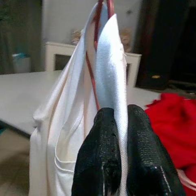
- Pick the farther one: the point at column 170, row 106 or the point at column 188, row 164.
- the point at column 170, row 106
- Give me the range from the camera to the point at column 42, row 114. Answer in centimetres. Roughly is fine.
- 30 cm
- Compare the depth of the point at column 174, row 103 and the point at column 189, row 172. Which is farther?
- the point at column 174, row 103
- depth from camera for the point at column 116, row 181
Answer in centimetres. Roughly is fine.
- 6 cm
- Please tell me the depth of the point at column 192, row 115 as seen from the camera. Answer in centimetres. Roughly is fine.
- 50 cm
- If I drew a straight line from the point at column 42, row 114 to the point at column 170, row 106, how long would it be (centimetres)? Roughly is fine.
- 45 cm
